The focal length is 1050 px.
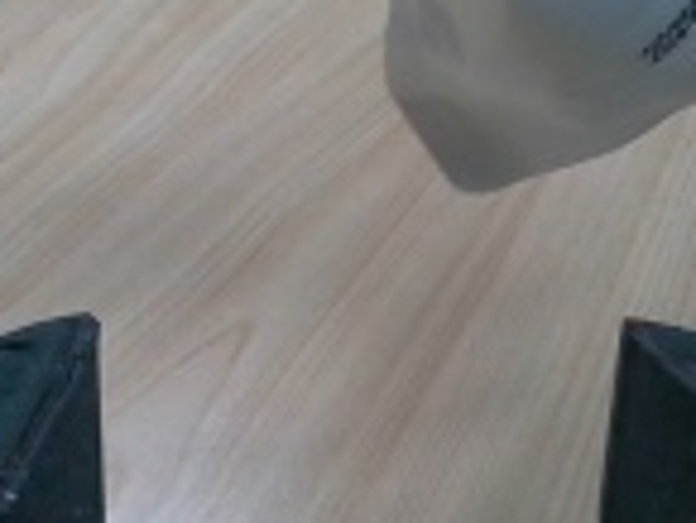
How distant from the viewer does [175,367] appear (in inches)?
8.25

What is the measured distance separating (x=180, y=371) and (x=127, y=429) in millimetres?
19

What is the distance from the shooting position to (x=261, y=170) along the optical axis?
0.915ft

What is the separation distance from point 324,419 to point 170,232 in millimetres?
74

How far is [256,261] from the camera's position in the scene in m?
0.244

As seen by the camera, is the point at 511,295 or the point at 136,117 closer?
the point at 511,295

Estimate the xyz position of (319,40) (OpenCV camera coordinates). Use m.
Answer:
(-0.011, -0.073, 0.355)

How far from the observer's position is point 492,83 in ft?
0.467

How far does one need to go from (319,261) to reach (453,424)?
0.060m

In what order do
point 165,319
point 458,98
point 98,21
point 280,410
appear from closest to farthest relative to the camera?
point 458,98
point 280,410
point 165,319
point 98,21

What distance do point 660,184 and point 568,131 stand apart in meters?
0.149

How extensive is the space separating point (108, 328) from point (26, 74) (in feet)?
0.446

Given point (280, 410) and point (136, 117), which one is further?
point (136, 117)

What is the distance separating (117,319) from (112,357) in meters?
0.014

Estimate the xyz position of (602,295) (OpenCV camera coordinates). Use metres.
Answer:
(0.057, 0.008, 0.241)

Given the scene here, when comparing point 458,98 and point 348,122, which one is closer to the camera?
point 458,98

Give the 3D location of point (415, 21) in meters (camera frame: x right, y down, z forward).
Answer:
(0.009, -0.033, 0.147)

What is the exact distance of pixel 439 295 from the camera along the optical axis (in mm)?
237

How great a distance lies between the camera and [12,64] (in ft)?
1.078

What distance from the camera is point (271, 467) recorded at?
18.8 centimetres

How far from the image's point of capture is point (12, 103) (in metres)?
0.305

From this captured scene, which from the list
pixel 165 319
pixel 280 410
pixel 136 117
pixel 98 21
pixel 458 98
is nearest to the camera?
pixel 458 98

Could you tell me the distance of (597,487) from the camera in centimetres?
19.1
